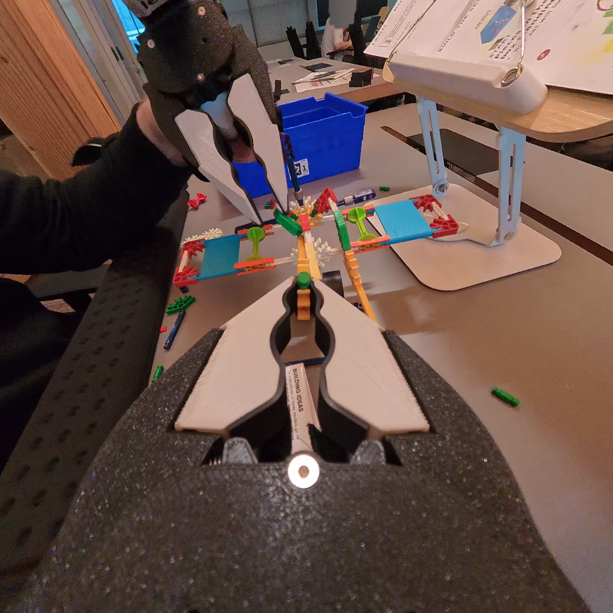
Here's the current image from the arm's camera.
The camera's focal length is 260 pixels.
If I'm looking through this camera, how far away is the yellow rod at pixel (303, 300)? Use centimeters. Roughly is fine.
Approx. 13 cm

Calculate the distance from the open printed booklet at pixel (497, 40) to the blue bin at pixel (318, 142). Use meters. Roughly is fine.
Approx. 0.31 m

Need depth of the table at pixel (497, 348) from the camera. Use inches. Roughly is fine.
Approx. 9 in

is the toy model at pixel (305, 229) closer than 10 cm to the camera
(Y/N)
N

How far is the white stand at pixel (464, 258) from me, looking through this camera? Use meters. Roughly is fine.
Approx. 0.31 m

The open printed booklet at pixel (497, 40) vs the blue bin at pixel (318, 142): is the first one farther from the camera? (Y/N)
N

